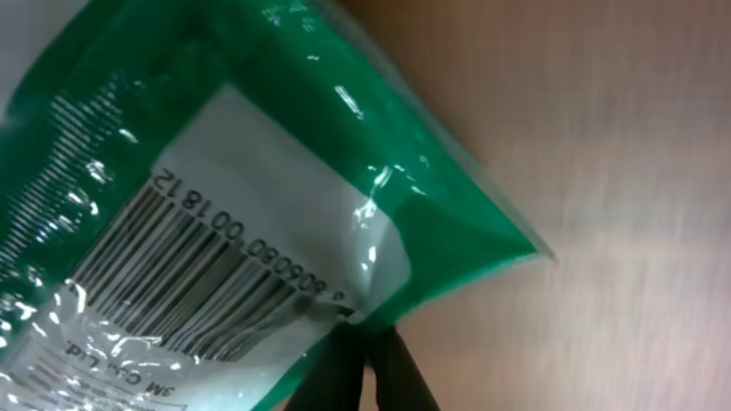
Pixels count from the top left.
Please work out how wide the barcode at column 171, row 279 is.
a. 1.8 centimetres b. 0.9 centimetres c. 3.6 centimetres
c.
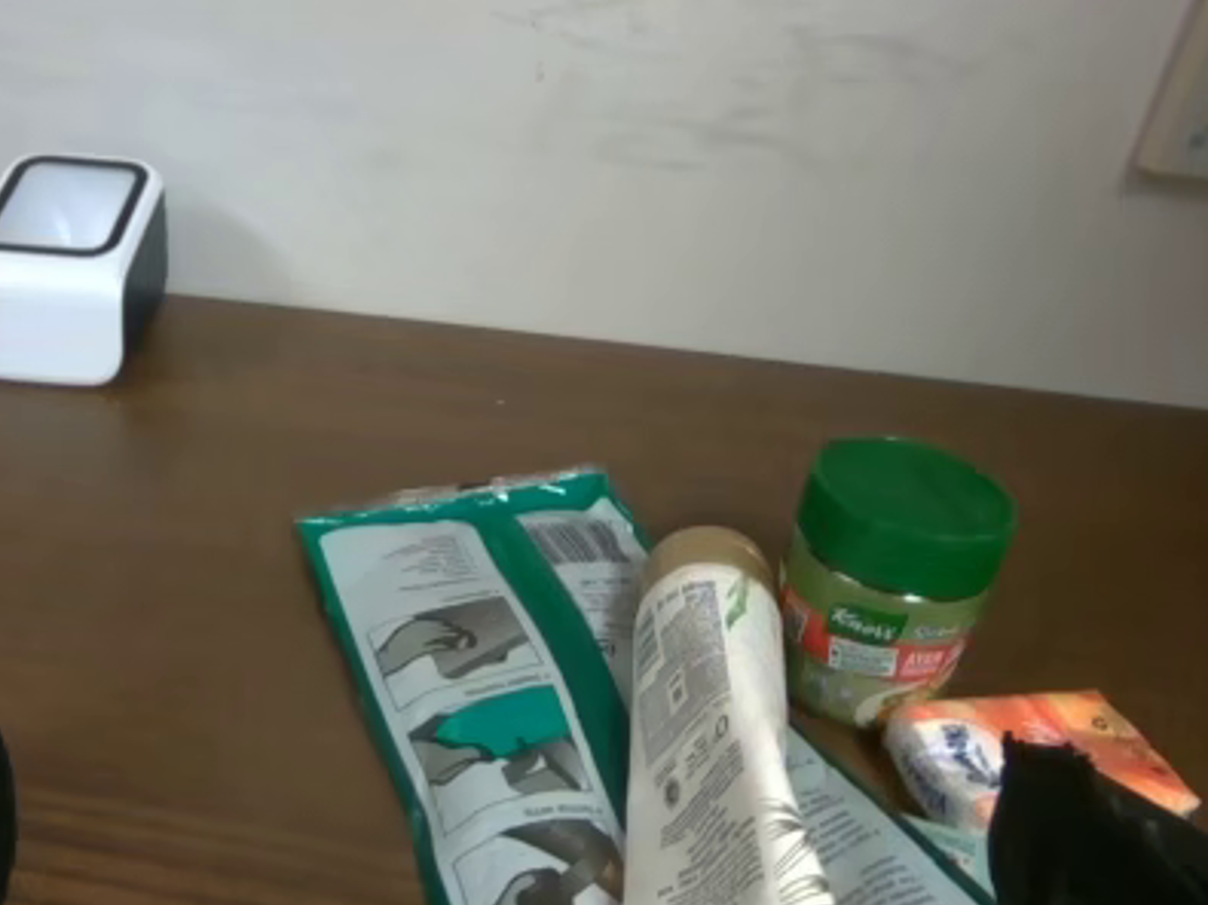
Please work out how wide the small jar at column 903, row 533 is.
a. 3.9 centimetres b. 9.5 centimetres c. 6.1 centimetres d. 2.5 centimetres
c.
